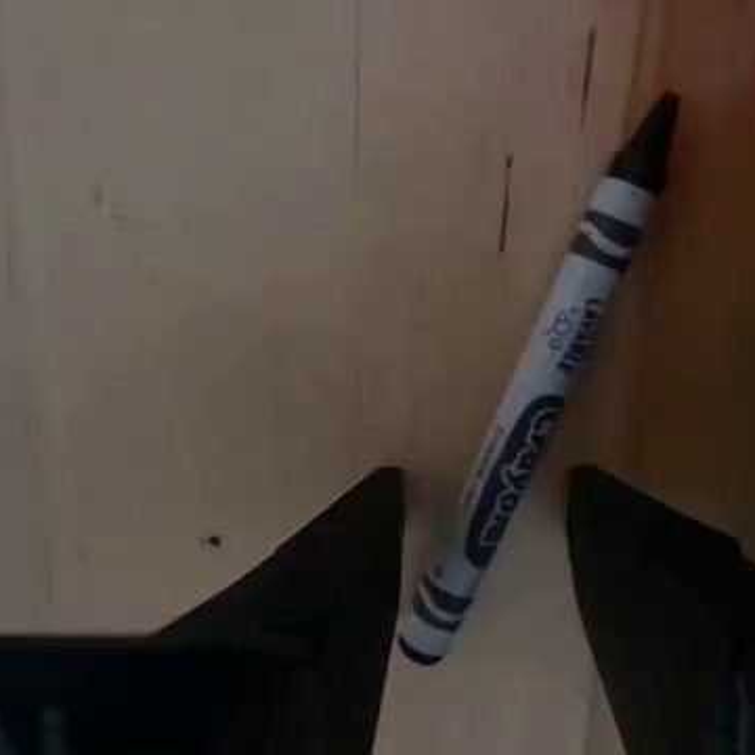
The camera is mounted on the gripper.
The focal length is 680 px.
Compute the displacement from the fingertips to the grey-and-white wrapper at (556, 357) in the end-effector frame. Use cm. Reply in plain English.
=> 1 cm right, 3 cm up and 1 cm back to reach the grey-and-white wrapper at (556, 357).
